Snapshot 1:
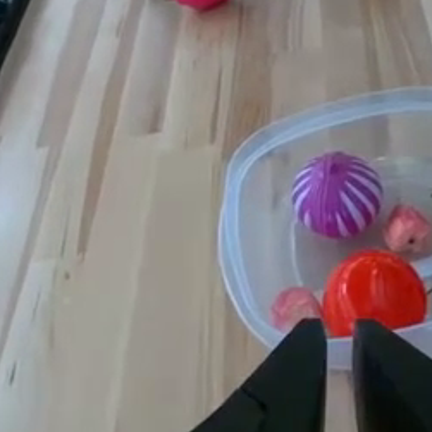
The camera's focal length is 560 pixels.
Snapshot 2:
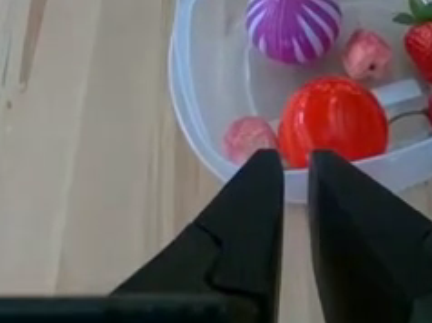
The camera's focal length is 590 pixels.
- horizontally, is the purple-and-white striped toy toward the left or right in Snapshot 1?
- Right.
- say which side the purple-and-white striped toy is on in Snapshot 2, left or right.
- Right.
